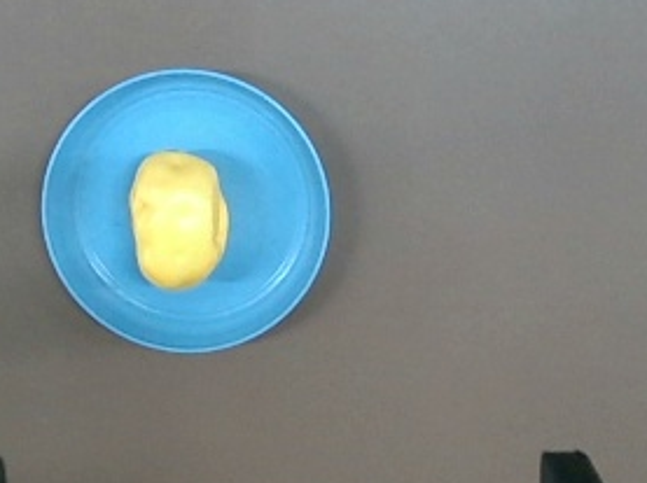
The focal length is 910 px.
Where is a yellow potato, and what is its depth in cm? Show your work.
Position in the image: (181, 218)
Opposite edges: (179, 152), (179, 288)
Apparent size = 288 − 152 = 136 px
Physical size ≈ 9.0 cm
Distance = focal length × physical size / apparent size = 910 × 9.0 / 136 = 60.2 cm
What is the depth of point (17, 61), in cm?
63.1
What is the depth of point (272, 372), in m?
0.66
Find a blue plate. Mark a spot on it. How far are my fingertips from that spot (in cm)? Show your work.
Where the fingertips would meet: at (275, 470), depth ≈ 16.4 cm
Blue plate: at (213, 115), depth ≈ 62.7 cm
Forward = object depth − fingertip depth = 62.7 − 16.4 = 46.3 cm
Right of the fingertips ≈ -7.3 cm
Down from the fingertips ≈ -7.8 cm
Total distance = √(forward² + right² + down²) = √(46.3² + (-7.3)² + (-7.8)²) = 47.5 cm
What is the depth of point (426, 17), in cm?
62.3
